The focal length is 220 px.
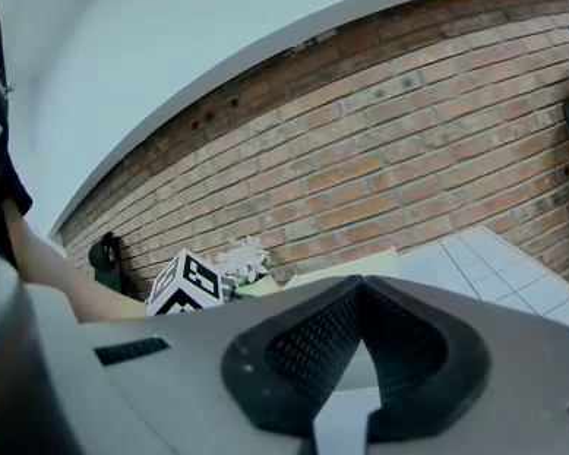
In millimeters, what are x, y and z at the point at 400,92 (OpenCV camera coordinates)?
(296, -360, 463)

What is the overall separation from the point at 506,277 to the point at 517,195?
340 mm

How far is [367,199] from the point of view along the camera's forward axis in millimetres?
583

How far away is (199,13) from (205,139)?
1.418 ft

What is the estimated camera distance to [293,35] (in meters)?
0.476

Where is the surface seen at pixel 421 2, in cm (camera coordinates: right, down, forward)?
(35.4, -65.3, 34.2)

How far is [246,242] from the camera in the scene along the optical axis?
28.86 inches

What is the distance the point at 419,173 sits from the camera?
500mm

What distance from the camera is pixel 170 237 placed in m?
0.995

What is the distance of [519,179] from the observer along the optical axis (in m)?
0.370

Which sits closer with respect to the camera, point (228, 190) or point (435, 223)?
point (435, 223)

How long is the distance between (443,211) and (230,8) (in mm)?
876

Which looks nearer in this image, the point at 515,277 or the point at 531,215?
the point at 515,277

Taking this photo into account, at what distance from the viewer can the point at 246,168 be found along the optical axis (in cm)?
73.5

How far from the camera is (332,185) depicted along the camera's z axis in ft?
2.026

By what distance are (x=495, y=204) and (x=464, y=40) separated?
19.57 inches

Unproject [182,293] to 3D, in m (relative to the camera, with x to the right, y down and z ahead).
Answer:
(-0.110, 0.071, 0.247)

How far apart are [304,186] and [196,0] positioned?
29.31 inches

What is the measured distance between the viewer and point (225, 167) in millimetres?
772

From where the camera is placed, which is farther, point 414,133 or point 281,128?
point 281,128

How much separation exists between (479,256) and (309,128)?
1.830 feet
